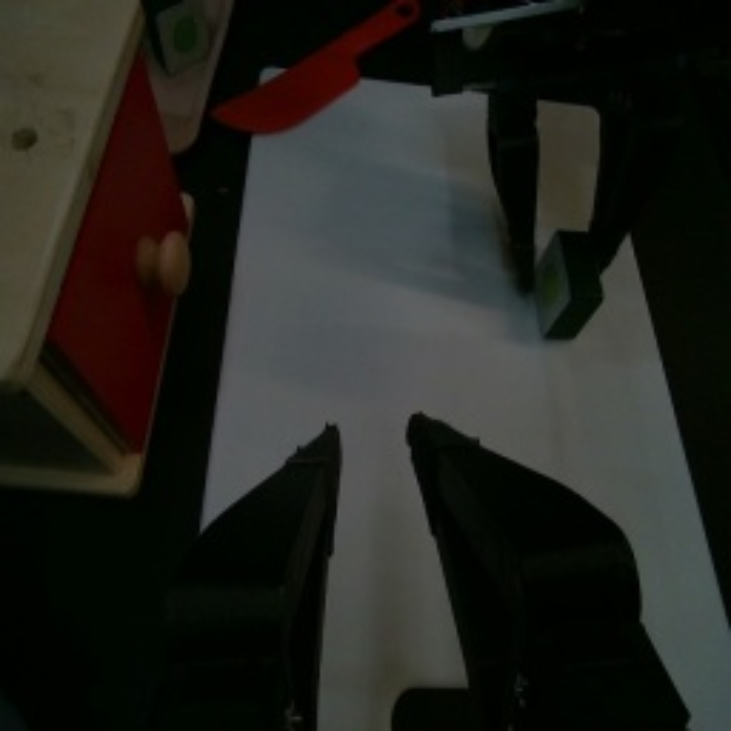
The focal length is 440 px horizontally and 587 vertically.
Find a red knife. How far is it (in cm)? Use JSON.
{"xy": [315, 84], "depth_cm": 33.9}
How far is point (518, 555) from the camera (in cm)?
7.2
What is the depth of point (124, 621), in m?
0.207
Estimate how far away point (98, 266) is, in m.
0.176
